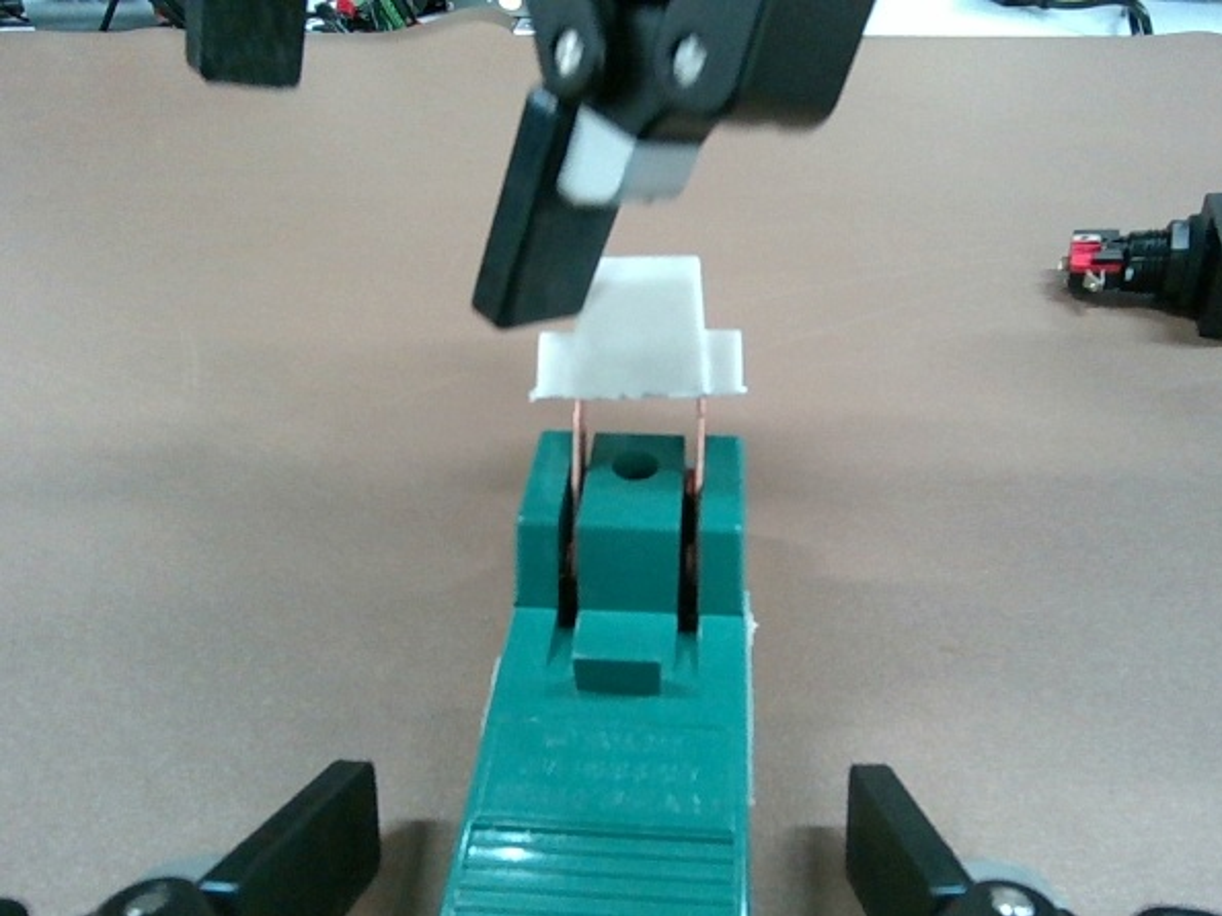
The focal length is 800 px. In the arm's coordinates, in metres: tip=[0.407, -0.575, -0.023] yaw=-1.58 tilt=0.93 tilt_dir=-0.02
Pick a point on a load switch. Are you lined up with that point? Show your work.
Load switch: at (617, 719)
Spot straight below the gripper: (613, 802)
Error right in the picture: about 0.003 m
Error up in the picture: about -0.009 m (measured in the arm's xy plane; from this camera angle, the point appears above the landing spot)
Picture right, in the arm's axes = (cos(yaw), sin(yaw)) = (cos(-1.58), sin(-1.58)) = (-0.009, -1.000)
Picture up, in the arm's axes = (-sin(yaw), cos(yaw)) = (1.000, -0.009)
Move = error right * picture right + error up * picture up = 0.003 * (-0.009, -1.000) + (-0.009) * (1.000, -0.009) = (-0.009, -0.003) m
Target = tip + move = (0.407, -0.575) + (-0.009, -0.003) = (0.398, -0.578) m
Length of the move = sqrt((-0.009)^2 + (-0.003)^2) = 0.009 m
Lined up (within 0.02 m)? 0.009 < 0.02, so yes
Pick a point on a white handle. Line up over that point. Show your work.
White handle: at (637, 339)
Spot straight below the gripper: (613, 802)
Error right in the picture: about 0.005 m
Error up in the picture: about 0.064 m
Picture right, in the arm's axes = (cos(yaw), sin(yaw)) = (cos(-1.58), sin(-1.58)) = (-0.009, -1.000)
Picture up, in the arm's axes = (-sin(yaw), cos(yaw)) = (1.000, -0.009)
Move = error right * picture right + error up * picture up = 0.005 * (-0.009, -1.000) + 0.064 * (1.000, -0.009) = (0.064, -0.006) m
Target = tip + move = (0.407, -0.575) + (0.064, -0.006) = (0.471, -0.581) m
Length of the move = sqrt(0.064^2 + (-0.006)^2) = 0.064 m
Lined up already (within 0.02 m)? 0.064 >= 0.02, so no
